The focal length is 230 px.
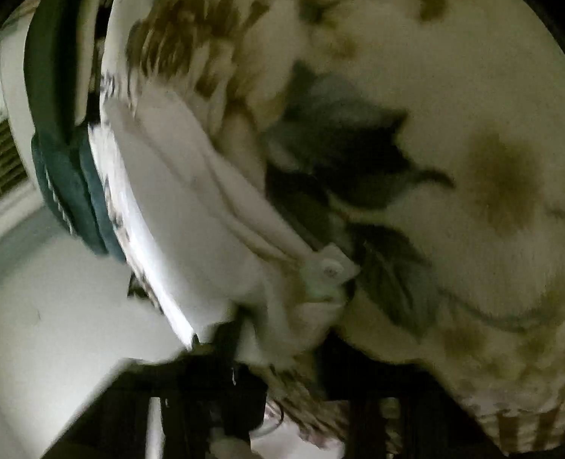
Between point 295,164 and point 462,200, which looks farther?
point 295,164

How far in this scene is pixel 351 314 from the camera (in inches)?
3.70

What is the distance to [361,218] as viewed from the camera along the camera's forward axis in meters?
0.07

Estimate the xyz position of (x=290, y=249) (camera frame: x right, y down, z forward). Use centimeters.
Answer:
(0.3, 0.8, 9.7)

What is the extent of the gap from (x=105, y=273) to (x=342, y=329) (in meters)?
2.20

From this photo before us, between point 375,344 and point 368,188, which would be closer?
point 368,188

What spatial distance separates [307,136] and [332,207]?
0.97 inches

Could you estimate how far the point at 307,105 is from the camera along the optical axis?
0.06 m

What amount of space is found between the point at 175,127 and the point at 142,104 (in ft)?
0.17

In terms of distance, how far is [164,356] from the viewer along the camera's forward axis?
1.50 metres

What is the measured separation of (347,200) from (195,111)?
3.19 inches

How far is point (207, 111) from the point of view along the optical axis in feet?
0.29

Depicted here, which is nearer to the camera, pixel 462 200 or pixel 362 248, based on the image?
pixel 462 200

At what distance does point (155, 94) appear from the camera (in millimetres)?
110

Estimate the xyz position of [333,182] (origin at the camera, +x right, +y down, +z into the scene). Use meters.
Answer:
(0.016, -0.015, 0.071)

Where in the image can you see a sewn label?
(328, 266)

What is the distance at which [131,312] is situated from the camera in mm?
1551

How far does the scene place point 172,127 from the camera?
10.8 cm
